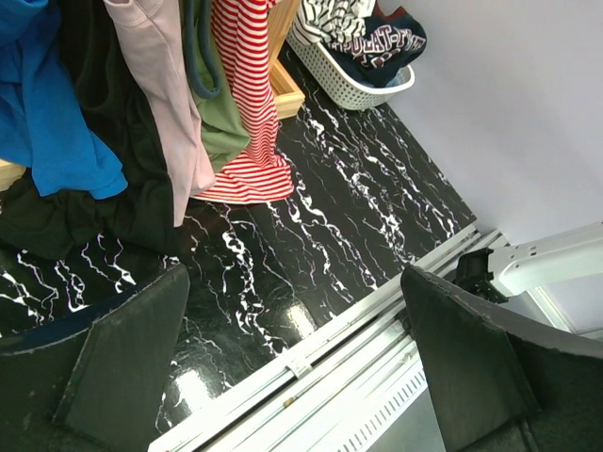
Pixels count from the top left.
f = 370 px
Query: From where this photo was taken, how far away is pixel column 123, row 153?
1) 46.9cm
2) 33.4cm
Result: 1
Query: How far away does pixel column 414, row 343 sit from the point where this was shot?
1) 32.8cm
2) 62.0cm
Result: 2
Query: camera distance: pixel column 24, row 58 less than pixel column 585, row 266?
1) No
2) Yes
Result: 2
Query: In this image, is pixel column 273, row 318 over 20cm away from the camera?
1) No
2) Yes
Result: 2
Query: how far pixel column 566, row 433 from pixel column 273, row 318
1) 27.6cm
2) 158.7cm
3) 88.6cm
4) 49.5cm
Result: 4
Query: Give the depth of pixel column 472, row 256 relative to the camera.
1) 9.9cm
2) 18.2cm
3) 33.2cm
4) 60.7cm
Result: 4
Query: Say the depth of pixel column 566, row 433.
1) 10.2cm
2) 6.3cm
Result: 2
